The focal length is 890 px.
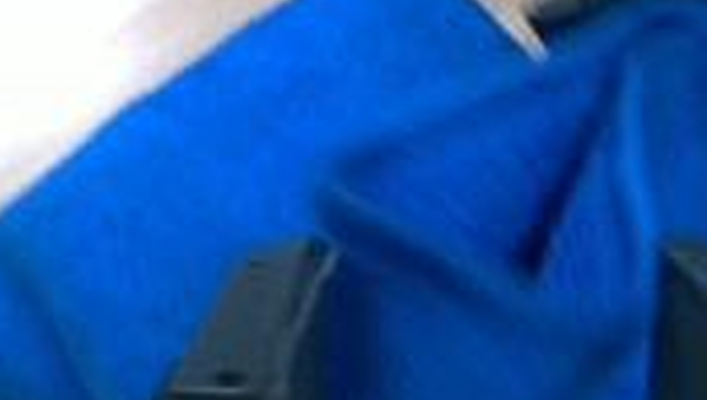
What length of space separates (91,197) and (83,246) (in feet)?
0.039

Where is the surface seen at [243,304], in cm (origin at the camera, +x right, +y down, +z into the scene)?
(-1.1, 1.0, 8.7)

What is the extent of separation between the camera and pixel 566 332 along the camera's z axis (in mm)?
98

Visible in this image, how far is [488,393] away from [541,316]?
0.011 m

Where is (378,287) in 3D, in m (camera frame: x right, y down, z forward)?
(0.003, 0.010, 0.104)

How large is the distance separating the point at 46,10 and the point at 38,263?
116 millimetres

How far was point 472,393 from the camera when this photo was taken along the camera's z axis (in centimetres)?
9.8

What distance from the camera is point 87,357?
0.149m

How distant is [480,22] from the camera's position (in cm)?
22.1

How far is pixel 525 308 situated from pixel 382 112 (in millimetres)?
106

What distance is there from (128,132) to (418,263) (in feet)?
0.333

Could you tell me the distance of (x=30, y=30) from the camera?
24.8 centimetres

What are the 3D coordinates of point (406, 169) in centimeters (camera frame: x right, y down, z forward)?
(0.7, -0.4, 12.2)

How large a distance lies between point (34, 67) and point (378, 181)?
0.149 metres

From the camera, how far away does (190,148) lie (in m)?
0.183

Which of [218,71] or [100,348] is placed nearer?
[100,348]

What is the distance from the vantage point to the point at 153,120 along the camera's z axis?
0.188 metres

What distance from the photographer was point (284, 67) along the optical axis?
0.204m

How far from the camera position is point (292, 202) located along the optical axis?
0.177 metres
